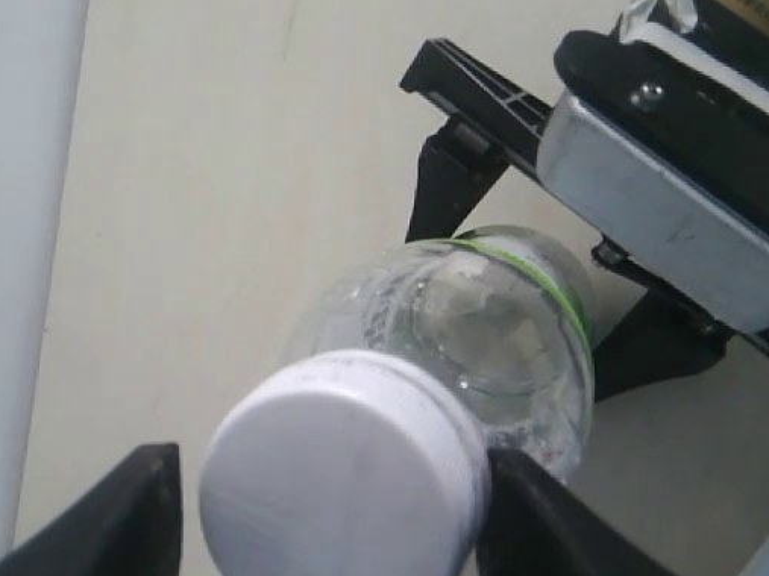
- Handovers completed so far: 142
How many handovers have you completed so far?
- I have completed 142 handovers so far.
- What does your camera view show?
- It shows a clear, white-capped bottle between my dark fingers and a black and silver mechanical device, against a plain beige surface.
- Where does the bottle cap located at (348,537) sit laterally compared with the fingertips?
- 0.1 cm to the right
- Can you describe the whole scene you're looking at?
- A clear bottle with a white cap and a green band is seen from its cap end, with my blurry dark fingers on either side of the cap. Beyond it, at the upper right, is a black and silver mechanical device with black finger-like parts on either side of the bottle. The background is a plain beige surface with a pale strip along the left.
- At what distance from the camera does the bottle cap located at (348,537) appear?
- 10.1 cm
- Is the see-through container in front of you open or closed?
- Closed, with its cap on
